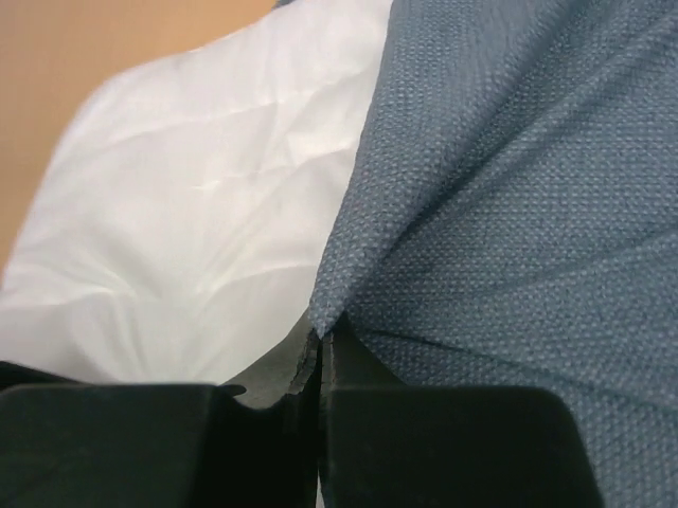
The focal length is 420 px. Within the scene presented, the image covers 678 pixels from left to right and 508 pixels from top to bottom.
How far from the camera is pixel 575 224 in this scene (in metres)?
0.15

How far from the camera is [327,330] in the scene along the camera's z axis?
0.11 metres

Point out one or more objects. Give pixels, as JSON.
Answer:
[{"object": "pillow", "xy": [192, 211]}]

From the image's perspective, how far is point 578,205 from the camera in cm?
15.3

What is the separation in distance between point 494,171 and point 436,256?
0.04 metres

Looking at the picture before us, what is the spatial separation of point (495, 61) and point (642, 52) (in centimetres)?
6.0

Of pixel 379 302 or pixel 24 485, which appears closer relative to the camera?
pixel 24 485

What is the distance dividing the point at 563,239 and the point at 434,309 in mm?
52

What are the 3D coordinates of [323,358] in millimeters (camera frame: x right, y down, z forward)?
(-4, 23, 94)

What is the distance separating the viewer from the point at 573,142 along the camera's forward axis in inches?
6.46

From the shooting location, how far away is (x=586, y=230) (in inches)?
5.87

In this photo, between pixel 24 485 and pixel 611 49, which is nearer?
pixel 24 485

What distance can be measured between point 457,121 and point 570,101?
0.05 metres

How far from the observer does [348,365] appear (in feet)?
0.29

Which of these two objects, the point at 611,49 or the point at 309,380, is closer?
the point at 309,380

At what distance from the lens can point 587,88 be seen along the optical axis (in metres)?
0.16

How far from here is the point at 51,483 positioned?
3.0 cm

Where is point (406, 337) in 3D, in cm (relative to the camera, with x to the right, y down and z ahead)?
(2.4, 2.9, 15.1)
